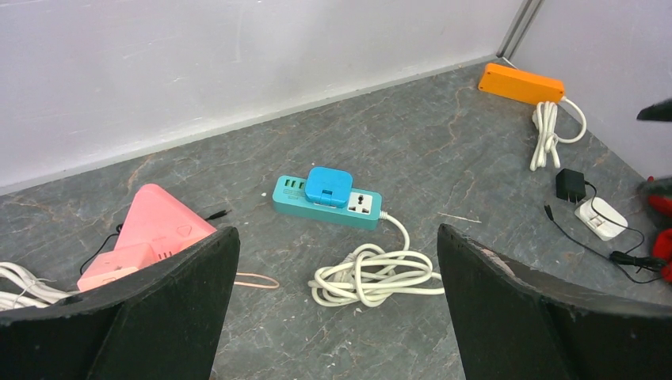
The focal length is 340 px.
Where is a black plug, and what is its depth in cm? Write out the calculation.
Location: (570, 182)
Endpoints: (570, 170), (570, 201)
Size in the image = 201 - 170 = 31 px
True size ≈ 5.4 cm
Distance = focal length × true size / size in the image = 340 × 5.4 / 31 = 59.2 cm
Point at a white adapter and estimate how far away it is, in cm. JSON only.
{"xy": [601, 226], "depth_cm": 53.3}
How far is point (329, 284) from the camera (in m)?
0.41
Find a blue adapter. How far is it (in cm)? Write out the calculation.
Location: (320, 198)
Endpoints: (276, 185), (381, 205)
Size in the image = √((381 - 276)² + (205 - 185)²) = 107 px
True size ≈ 15.8 cm
Distance = focal length × true size / size in the image = 340 × 15.8 / 107 = 50.2 cm
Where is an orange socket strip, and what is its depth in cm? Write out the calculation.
Location: (507, 82)
Endpoints: (482, 76), (562, 96)
Size in the image = √((562 - 482)² + (96 - 76)²) = 82 px
True size ≈ 15.9 cm
Distance = focal length × true size / size in the image = 340 × 15.9 / 82 = 65.9 cm
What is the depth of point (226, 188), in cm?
53.5
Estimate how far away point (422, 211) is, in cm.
54.1
